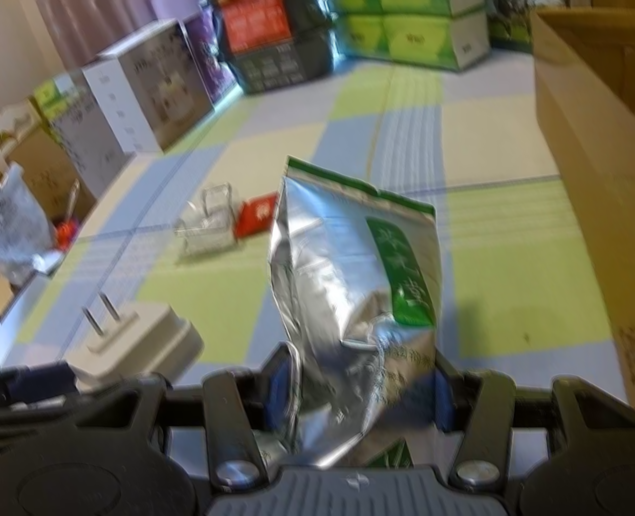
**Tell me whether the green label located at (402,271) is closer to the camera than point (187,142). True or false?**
true

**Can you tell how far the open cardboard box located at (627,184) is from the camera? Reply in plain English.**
Maybe 16.4 centimeters.

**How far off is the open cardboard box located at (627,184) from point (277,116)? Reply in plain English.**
Estimated: 50.1 centimeters.

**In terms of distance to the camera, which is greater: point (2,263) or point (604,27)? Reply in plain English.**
My answer is point (2,263).

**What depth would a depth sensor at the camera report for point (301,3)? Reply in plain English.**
Looks like 55.7 centimeters.

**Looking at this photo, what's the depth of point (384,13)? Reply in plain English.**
Roughly 54.7 centimeters from the viewpoint.

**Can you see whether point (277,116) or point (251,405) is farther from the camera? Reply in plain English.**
It's point (277,116).

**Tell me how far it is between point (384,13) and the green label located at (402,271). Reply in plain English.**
roughly 56.8 centimeters

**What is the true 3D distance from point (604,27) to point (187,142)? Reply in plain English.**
Straight line: 59.0 centimeters.

